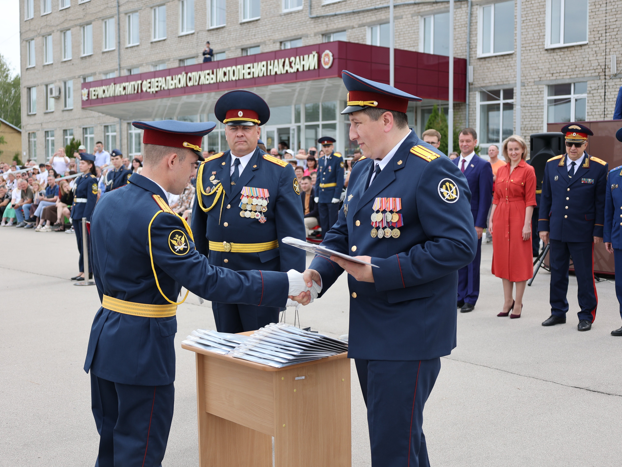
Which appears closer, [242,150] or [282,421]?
[282,421]

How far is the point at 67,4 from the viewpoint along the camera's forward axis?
1499 inches

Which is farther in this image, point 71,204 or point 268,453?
point 71,204

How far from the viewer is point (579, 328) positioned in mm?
6537

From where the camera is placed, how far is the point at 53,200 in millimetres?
19218

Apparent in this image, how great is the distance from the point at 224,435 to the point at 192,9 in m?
29.5

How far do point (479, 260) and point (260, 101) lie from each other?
4.27m

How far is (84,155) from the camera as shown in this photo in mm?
10773

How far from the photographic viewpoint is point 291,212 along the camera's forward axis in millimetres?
4308

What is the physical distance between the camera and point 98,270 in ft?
9.36

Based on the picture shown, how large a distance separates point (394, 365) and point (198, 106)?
25.7m

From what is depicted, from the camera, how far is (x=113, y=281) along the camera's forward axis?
8.91 ft

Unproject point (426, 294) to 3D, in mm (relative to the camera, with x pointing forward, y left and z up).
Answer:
(2579, -458, -240)

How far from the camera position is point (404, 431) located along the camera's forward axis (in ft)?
8.33

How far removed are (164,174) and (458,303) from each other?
5.57 meters

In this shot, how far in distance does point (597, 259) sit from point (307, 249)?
7.97m

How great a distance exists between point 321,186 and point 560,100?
32.2 feet

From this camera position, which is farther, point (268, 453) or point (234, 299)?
point (268, 453)

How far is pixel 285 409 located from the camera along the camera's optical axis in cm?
276

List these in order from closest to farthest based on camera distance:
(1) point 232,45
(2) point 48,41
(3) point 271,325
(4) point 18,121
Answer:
1. (3) point 271,325
2. (1) point 232,45
3. (2) point 48,41
4. (4) point 18,121

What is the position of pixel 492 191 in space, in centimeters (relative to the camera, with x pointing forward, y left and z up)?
(761, -212, 50)

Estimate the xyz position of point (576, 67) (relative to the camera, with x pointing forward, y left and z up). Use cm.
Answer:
(1861, -761, 475)

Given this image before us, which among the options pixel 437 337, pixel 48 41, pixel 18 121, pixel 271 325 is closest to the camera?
pixel 437 337
